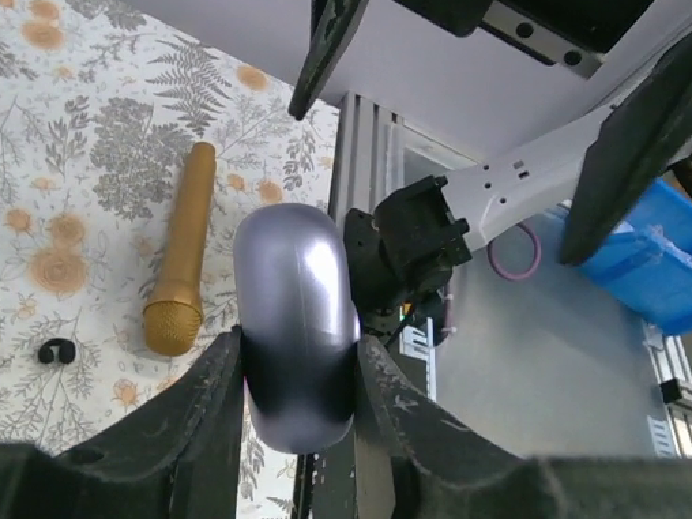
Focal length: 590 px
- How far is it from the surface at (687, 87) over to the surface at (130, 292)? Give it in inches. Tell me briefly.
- 17.1 in
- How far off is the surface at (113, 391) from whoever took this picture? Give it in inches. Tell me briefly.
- Close to 17.3 in.
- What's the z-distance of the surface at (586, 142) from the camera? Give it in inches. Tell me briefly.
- About 19.7 in from the camera.
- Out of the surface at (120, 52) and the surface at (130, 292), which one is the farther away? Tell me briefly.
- Farther: the surface at (120, 52)
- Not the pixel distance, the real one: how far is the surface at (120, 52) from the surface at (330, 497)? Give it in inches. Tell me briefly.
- Roughly 20.1 in.
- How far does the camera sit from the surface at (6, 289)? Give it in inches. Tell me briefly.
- 17.2 in.
